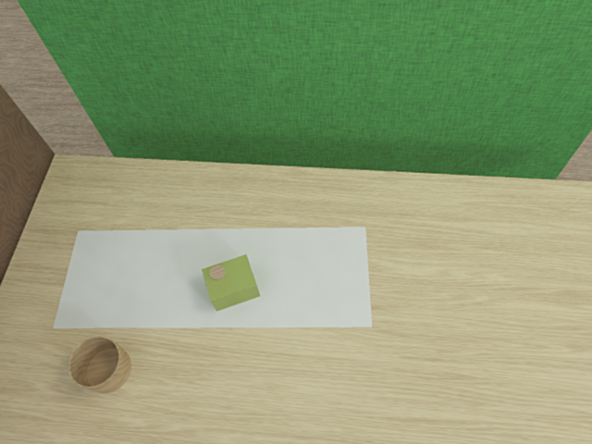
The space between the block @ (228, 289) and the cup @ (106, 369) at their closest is 18.3cm.
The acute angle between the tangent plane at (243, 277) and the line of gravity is 90°.
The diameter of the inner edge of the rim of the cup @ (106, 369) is 8.8cm.
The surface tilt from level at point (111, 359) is 0°.
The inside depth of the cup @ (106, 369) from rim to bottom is 6.5cm.
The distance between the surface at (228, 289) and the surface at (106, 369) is 27.8cm.
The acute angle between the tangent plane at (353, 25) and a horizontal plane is 90°.
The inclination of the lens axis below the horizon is 61°.
